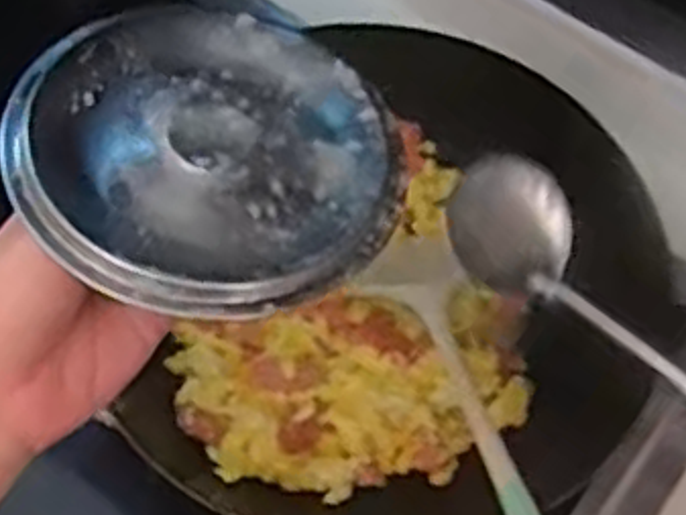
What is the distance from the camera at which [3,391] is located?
412 millimetres

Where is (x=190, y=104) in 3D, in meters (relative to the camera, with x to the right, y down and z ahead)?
(-0.060, -0.060, 0.449)

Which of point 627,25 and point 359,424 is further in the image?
point 627,25

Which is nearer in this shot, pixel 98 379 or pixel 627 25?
pixel 98 379

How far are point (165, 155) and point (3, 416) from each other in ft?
0.375

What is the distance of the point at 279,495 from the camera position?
58.8 cm

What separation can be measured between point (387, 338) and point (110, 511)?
0.274 metres

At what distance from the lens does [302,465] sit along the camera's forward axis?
1.969ft

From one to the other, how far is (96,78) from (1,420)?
139 millimetres

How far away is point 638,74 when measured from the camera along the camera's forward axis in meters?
0.752

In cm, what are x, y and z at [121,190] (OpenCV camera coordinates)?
(-8.4, -2.6, 43.4)

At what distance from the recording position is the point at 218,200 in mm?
431

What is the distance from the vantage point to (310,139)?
0.457m

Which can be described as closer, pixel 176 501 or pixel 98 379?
pixel 98 379

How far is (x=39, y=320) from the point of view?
1.367 feet

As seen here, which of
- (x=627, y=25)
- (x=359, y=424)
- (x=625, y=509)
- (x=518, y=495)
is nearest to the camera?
(x=518, y=495)

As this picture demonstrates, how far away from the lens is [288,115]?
461mm

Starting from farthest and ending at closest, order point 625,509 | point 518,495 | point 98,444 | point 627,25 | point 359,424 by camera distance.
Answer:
point 627,25, point 98,444, point 625,509, point 359,424, point 518,495

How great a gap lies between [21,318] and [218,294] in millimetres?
74

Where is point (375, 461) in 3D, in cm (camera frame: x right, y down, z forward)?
(1.7, 10.8, 60.7)

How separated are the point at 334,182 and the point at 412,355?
0.198 meters

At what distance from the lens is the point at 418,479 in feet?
1.986

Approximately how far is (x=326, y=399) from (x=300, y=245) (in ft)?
0.647
